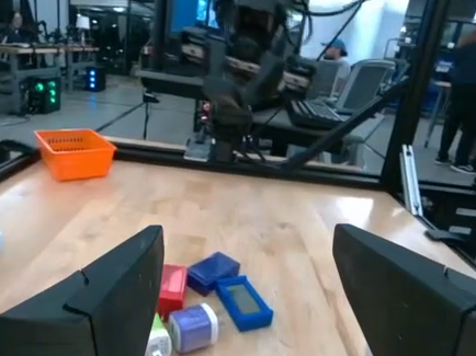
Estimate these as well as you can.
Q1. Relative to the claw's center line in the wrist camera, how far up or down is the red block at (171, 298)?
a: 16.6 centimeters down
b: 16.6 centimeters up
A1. a

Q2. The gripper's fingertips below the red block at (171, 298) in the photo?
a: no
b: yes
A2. a

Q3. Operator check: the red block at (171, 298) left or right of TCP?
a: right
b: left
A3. b

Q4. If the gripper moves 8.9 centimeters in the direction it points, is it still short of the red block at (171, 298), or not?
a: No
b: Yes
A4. b

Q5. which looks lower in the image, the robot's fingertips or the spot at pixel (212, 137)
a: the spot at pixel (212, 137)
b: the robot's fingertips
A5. b

